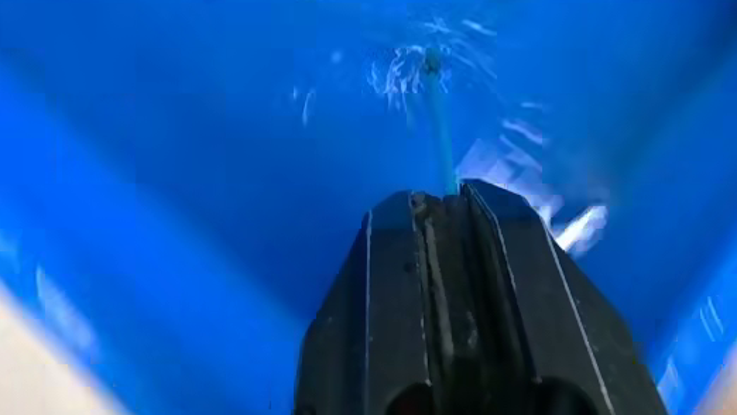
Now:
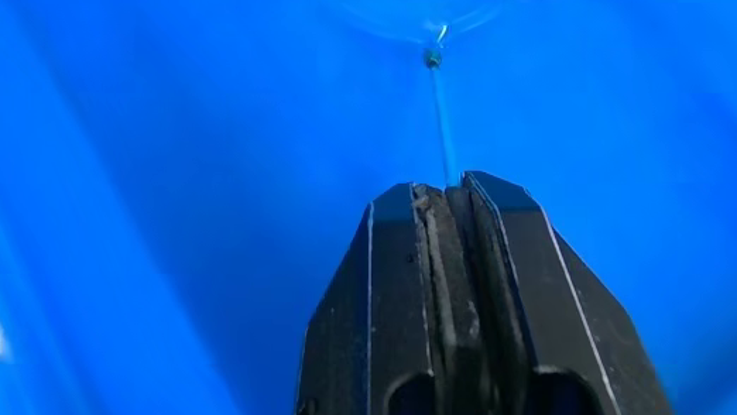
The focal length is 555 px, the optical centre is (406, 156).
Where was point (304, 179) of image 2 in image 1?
out of view
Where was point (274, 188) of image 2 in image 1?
out of view
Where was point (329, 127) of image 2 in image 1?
out of view
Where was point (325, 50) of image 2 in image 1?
out of view
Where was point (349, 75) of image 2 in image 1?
out of view
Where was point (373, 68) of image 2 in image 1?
out of view
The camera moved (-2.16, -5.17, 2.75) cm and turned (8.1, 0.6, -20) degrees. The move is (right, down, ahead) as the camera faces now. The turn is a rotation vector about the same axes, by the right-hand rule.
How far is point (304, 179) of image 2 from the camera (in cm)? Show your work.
Same point in image 1: out of view, so can't triangulate
Estimated depth ~ 13.7 cm
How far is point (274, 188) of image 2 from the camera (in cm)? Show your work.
Same point in image 1: out of view, so can't triangulate
Estimated depth ~ 13.5 cm
